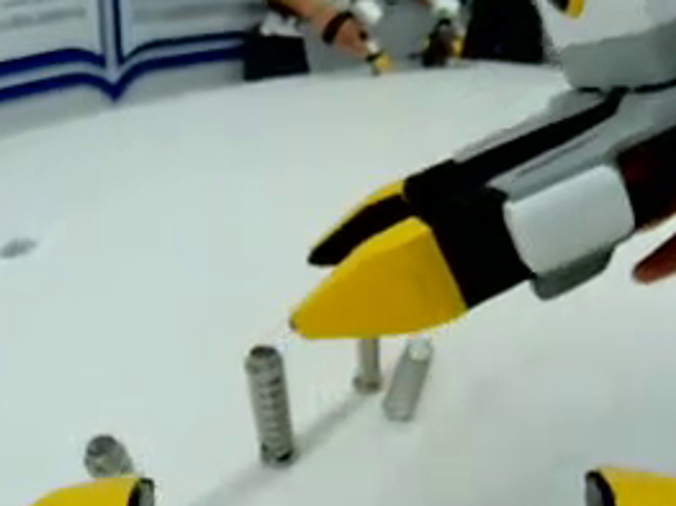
<question>Tell me if the surface at (232, 1) is nearer to the camera than 400 cm.</question>
<answer>Yes.</answer>
<question>How far is the surface at (232, 1) from the surface at (546, 93)?</question>
<answer>Around 184.9 cm.</answer>
<question>delta depth the surface at (592, 422) vs the surface at (381, 504)?</question>
<answer>Around 3.1 cm.</answer>
<question>What is the distance between the surface at (463, 93) and the surface at (176, 245), measured point to point?</question>
<answer>Around 82.6 cm.</answer>
